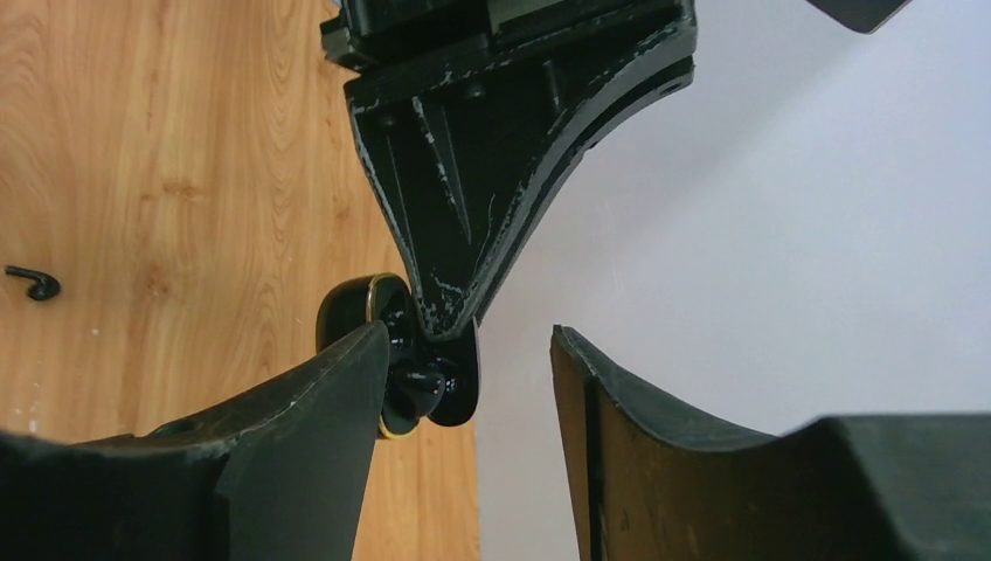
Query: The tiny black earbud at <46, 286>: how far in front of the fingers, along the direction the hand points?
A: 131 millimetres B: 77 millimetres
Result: A
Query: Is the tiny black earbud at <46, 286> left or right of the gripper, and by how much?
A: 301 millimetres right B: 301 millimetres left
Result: B
